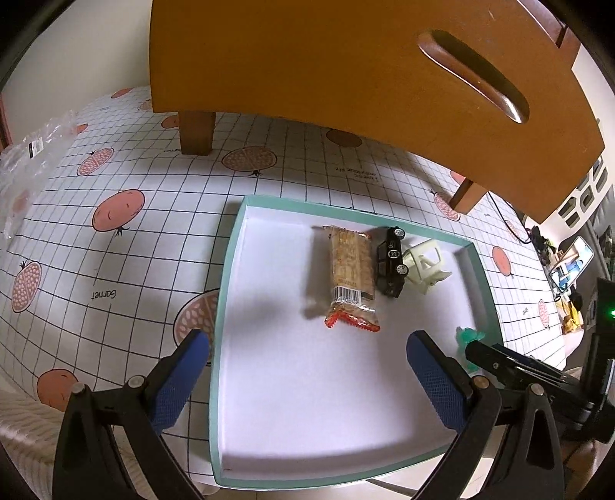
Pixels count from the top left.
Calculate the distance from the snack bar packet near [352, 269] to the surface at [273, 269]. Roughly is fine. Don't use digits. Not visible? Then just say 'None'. seven centimetres
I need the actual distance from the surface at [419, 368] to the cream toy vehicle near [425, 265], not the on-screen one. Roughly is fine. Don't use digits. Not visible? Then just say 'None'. fifteen centimetres
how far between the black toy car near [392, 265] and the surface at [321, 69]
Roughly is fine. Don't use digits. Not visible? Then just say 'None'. seventeen centimetres
